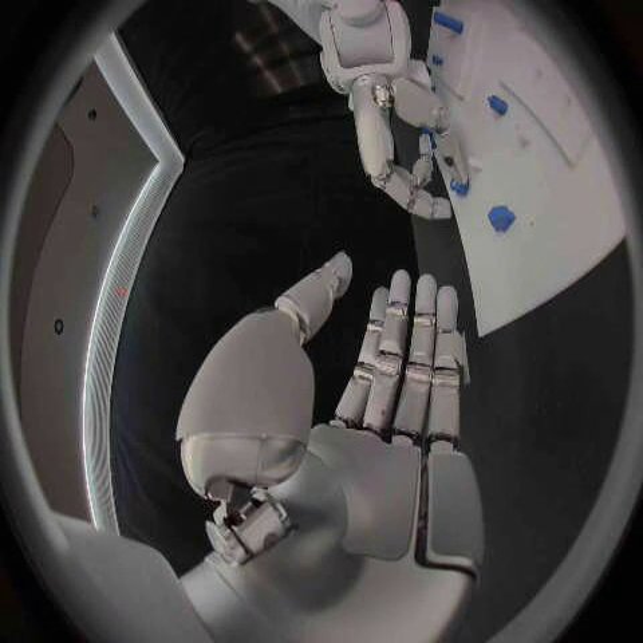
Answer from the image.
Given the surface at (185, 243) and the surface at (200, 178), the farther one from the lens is the surface at (200, 178).
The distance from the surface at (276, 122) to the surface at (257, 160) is 40 cm.
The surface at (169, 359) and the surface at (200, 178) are 114 cm apart.
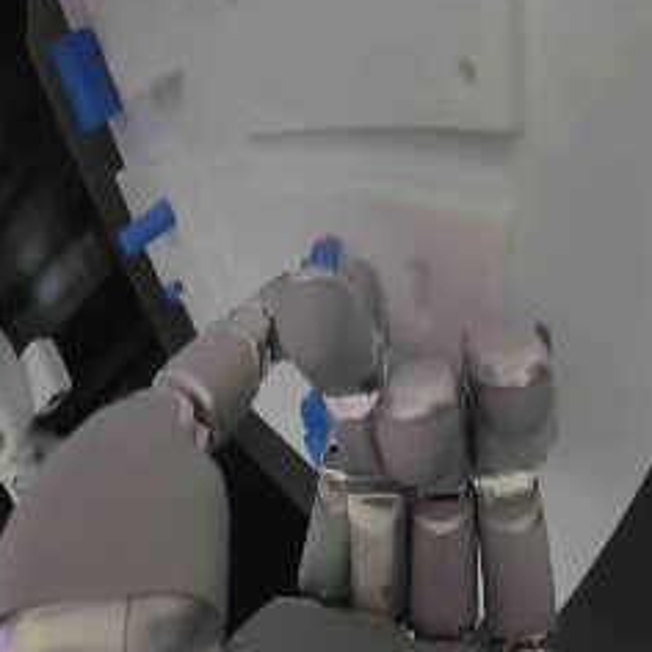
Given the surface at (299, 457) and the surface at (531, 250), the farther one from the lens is the surface at (299, 457).
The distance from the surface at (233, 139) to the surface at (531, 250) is 13 cm.
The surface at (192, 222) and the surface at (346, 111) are 15 cm apart.
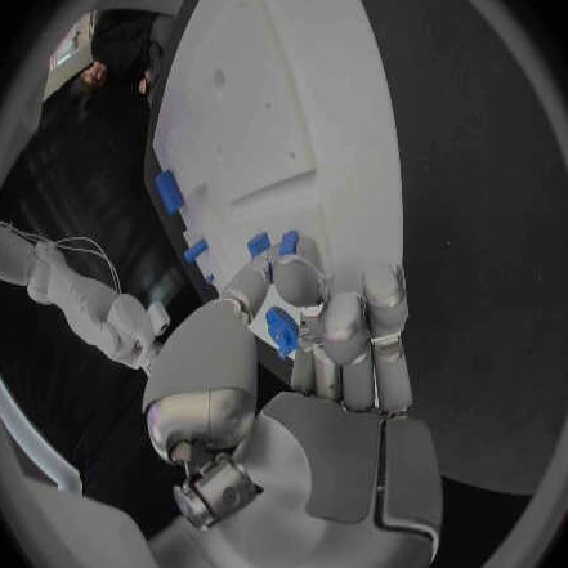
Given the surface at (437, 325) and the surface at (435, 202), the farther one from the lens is the surface at (437, 325).
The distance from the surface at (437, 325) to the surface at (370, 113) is 12 cm.
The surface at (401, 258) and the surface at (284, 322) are 15 cm apart.
